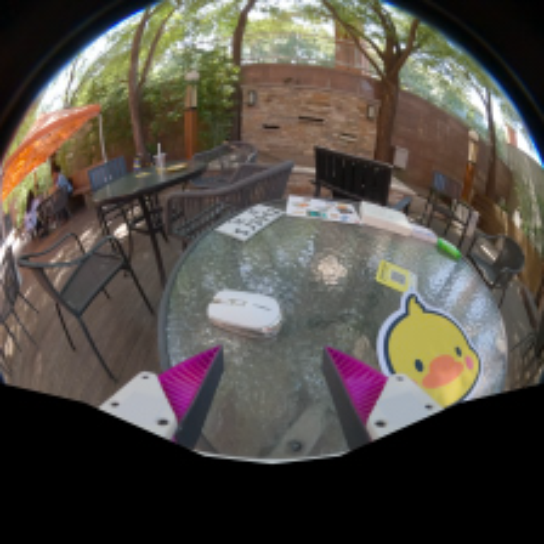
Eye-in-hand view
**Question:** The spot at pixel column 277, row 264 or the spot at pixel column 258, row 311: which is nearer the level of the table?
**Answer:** the spot at pixel column 277, row 264

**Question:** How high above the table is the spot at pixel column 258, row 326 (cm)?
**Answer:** 2 centimetres

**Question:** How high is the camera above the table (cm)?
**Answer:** 23 centimetres

